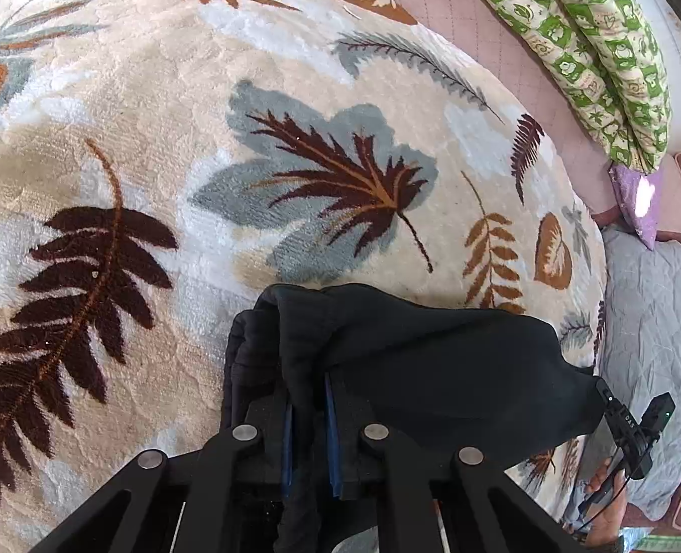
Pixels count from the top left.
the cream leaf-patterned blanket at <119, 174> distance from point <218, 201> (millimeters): 48
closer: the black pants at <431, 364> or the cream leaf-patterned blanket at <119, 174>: cream leaf-patterned blanket
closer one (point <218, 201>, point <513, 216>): point <218, 201>
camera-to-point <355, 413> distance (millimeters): 87
